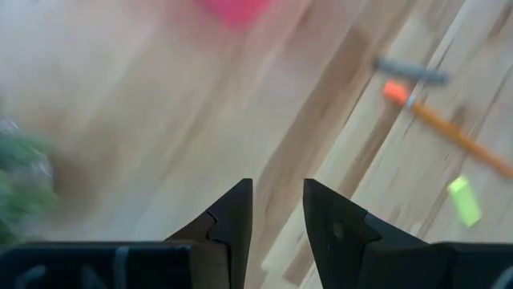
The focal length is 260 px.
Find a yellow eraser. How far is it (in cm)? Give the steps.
Position in the image: (460, 189)
Edge pixels: (455, 179), (474, 223)
Apparent size = sqrt((474 - 455)^2 + (223 - 179)^2) = 48 px
Real size: about 5.2 cm
Distance = focal length * real size / apparent size = 260 * 5.2 / 48 = 28.2 cm
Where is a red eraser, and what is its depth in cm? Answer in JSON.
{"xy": [243, 12], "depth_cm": 21.6}
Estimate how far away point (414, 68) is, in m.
0.26
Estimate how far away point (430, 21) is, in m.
0.26
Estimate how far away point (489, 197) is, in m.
0.29
